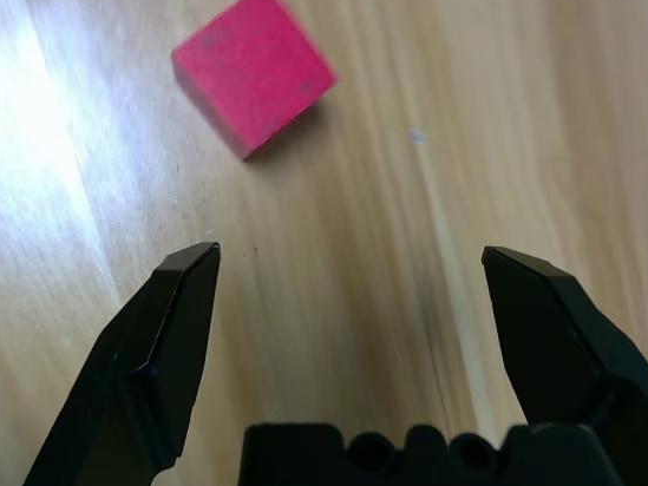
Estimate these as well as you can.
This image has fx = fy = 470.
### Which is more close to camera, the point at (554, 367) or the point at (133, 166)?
the point at (554, 367)

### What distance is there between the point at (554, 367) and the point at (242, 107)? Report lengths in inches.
about 4.8 inches

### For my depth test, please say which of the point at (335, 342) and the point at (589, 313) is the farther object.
the point at (335, 342)

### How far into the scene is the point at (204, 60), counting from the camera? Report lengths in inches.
about 6.1 inches

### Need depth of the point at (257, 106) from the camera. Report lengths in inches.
about 6.3 inches

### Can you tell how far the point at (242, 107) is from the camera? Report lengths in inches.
about 6.2 inches

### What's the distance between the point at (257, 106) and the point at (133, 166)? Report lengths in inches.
about 2.3 inches

